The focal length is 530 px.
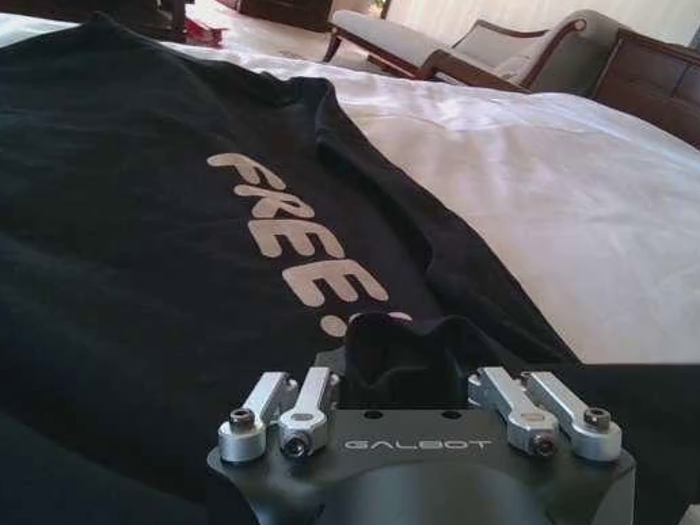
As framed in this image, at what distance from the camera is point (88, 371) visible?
0.632 feet

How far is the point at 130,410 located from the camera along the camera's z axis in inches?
7.35

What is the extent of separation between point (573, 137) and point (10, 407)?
2.791 feet

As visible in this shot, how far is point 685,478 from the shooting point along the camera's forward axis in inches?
8.63

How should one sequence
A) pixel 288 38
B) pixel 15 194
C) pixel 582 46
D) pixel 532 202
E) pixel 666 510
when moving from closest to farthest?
pixel 666 510
pixel 15 194
pixel 532 202
pixel 582 46
pixel 288 38

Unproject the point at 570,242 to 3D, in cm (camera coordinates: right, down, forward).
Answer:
(19.7, -1.8, 46.5)

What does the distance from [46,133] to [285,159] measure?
0.16 metres

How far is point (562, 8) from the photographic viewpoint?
3310 mm

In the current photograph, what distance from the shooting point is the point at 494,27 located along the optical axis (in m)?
3.58

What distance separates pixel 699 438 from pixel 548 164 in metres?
0.50

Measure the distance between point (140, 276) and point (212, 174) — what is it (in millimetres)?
104

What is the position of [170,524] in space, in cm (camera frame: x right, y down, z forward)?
(-5.2, 7.6, 15.7)

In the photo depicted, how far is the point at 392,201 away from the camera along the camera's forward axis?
379 millimetres

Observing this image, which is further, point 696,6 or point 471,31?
point 471,31

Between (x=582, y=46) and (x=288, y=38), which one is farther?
(x=288, y=38)

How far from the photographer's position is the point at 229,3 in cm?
459.0

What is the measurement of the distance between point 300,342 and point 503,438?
0.423 ft

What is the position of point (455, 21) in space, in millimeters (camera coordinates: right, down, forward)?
(797, -1833, 3915)

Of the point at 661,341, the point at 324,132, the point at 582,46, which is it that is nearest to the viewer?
the point at 661,341

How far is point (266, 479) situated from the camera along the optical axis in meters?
0.12

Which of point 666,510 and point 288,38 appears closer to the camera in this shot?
point 666,510

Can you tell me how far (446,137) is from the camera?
61.5 cm

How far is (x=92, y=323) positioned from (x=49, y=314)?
0.01 meters
